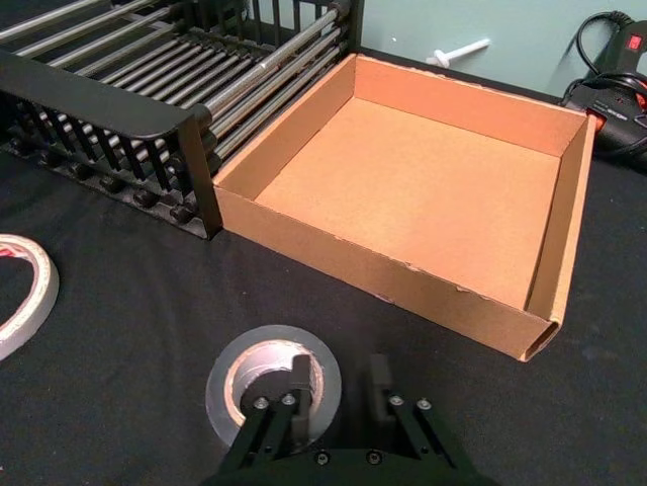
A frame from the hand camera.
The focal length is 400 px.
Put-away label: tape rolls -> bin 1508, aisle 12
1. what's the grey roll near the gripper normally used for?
sticking or sealing things
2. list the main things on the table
open cardboard box, two tape rolls, black rack with metal rods, small white plastic piece, black corded item
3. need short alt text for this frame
A black gripper reaches toward a grey tape roll on a dark cloth, with an empty cardboard box and a metal-rod rack behind it.
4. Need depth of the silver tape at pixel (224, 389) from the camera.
18.4 cm.
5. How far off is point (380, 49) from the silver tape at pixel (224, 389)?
41.5 cm.
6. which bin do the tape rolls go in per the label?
bin 1508
